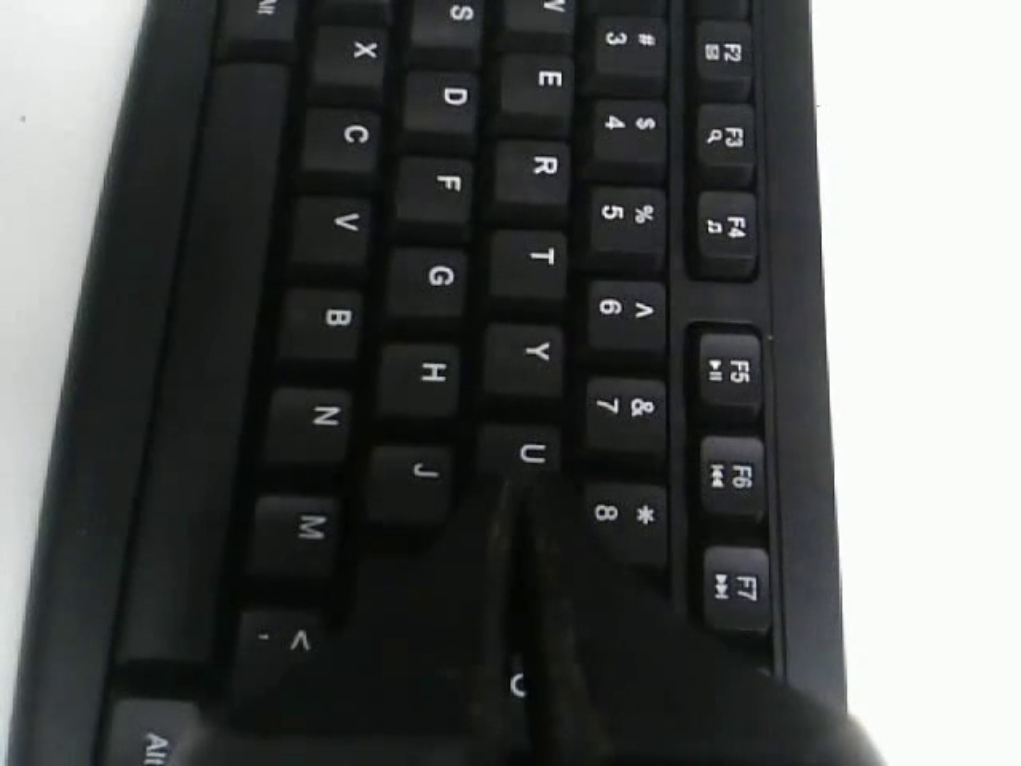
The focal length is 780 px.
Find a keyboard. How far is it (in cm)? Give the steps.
Location: (431, 192)
Edges: (66, 383), (825, 383)
Span in the image = 825 - 66 = 759 px
Physical span ~ 14.1 cm
Distance = focal length * physical span / span in the image = 780 * 14.1 / 759 = 14.5 cm
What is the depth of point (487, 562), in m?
0.087
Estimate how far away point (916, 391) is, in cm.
16.3
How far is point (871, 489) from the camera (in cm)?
15.8
